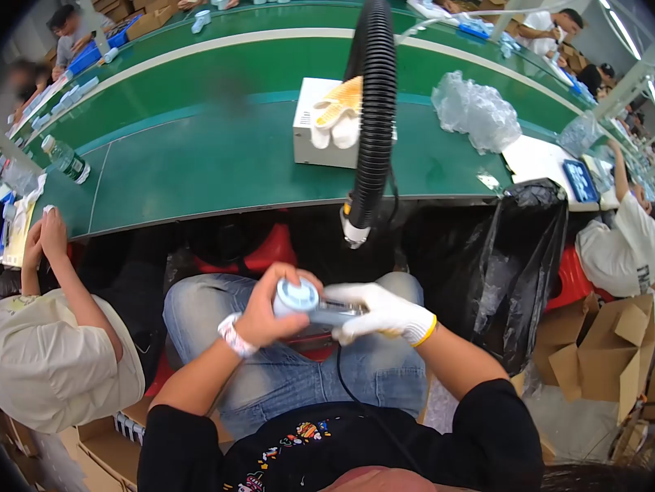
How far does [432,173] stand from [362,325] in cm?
32.1

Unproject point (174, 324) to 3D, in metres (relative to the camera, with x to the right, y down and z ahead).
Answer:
(-0.293, 0.148, 0.399)

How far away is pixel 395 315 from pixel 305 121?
322 mm

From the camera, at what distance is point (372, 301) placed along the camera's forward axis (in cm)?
37.9

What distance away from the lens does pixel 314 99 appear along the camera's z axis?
0.35 meters

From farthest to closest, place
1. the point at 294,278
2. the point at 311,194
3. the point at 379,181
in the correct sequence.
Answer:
the point at 311,194 > the point at 294,278 > the point at 379,181

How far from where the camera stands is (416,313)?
0.37 meters

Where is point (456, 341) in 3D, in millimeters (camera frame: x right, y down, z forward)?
(205, 153, 345)

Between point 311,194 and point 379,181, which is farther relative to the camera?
point 311,194

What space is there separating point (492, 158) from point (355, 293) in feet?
1.58

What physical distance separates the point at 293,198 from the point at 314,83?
207 millimetres

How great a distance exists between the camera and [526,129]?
75.9 centimetres

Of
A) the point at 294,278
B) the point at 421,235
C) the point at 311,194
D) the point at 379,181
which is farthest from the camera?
the point at 421,235

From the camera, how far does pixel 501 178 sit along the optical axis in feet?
1.62

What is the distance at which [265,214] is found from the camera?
0.63 metres

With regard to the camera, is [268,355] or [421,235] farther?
[421,235]

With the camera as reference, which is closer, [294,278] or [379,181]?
[379,181]

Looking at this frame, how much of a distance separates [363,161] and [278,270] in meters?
0.20

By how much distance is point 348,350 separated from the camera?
0.51 metres

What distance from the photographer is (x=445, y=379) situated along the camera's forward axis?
0.36 meters

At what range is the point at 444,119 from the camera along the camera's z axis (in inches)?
19.59

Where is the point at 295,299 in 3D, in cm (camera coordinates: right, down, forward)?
(-4.2, 6.8, 32.0)

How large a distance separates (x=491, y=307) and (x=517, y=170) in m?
0.45
